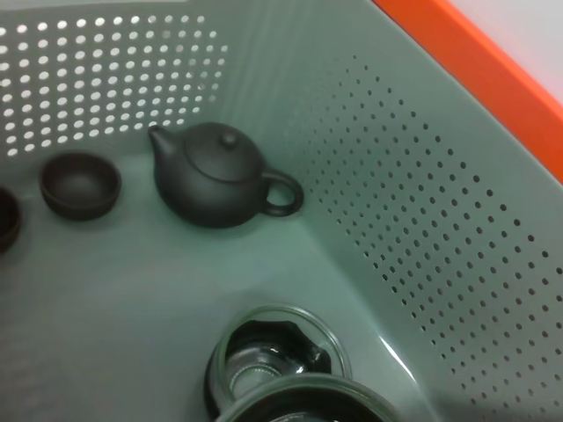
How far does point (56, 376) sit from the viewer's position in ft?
0.932

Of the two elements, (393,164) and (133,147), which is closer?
(393,164)

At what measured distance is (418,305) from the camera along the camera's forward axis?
342mm

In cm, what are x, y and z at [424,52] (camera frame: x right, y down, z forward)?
(7.2, -8.5, 28.1)

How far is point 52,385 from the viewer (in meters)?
0.281

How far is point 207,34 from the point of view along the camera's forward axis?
13.20 inches

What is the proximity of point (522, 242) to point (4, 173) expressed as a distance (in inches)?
11.84

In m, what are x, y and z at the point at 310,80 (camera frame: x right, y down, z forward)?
(0.016, -0.087, 0.349)

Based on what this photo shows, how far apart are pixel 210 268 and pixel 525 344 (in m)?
0.193

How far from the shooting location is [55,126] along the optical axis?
0.329 m

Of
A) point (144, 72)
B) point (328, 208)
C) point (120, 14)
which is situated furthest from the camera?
point (328, 208)

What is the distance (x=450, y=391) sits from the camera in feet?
1.111

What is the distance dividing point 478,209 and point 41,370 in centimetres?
24.7

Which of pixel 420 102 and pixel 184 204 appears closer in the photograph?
pixel 420 102

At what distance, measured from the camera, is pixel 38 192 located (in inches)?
13.54

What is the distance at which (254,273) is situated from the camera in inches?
14.32

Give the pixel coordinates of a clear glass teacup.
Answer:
(277, 374)

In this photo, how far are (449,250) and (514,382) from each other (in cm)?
8.1
